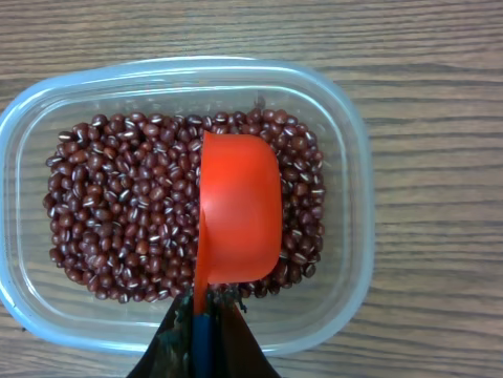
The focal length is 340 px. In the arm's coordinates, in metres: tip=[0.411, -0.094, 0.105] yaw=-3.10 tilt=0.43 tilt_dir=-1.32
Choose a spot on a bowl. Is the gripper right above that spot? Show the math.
Bowl: at (116, 87)
Where the gripper would land: (231, 243)
Error right in the picture ≈ -0.044 m
Error up in the picture ≈ 0.075 m
Picture right, in the arm's axes = (cos(yaw), sin(yaw)) = (cos(-3.10), sin(-3.10)) = (-0.999, -0.042)
Picture up, in the arm's axes = (-sin(yaw), cos(yaw)) = (0.042, -0.999)
Move = error right × picture right + error up × picture up = -0.044 × (-0.999, -0.042) + 0.075 × (0.042, -0.999) = (0.047, -0.073) m
New position = tip + move = (0.411, -0.094) + (0.047, -0.073) = (0.458, -0.167) m
Distance to move = √(0.047² + (-0.073)²) = 0.087 m
Lined up (within 0.02 m)? 0.087 ≥ 0.02, so no
